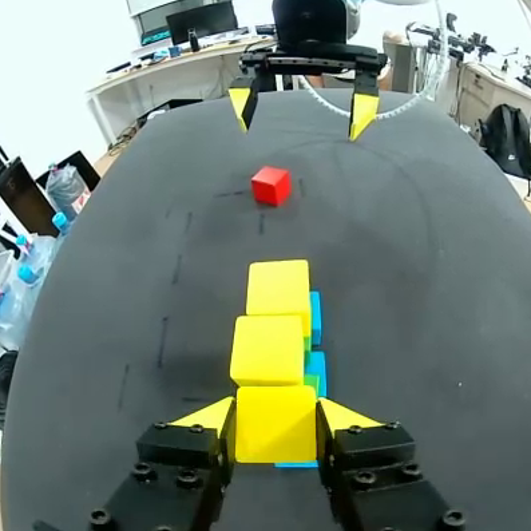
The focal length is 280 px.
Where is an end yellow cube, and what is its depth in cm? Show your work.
Position in the image: (278, 285)
Edge pixels: (248, 298), (309, 298)
Size in pixels = 309 − 248 = 61 px
Actual size ≈ 2.9 cm
Depth = focal length × actual size / size in pixels = 280 × 2.9 / 61 = 13.3 cm
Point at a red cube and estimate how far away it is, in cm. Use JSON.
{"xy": [272, 185], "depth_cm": 27.6}
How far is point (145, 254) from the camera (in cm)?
28.5
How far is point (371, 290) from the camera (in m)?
0.232
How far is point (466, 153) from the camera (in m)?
0.344
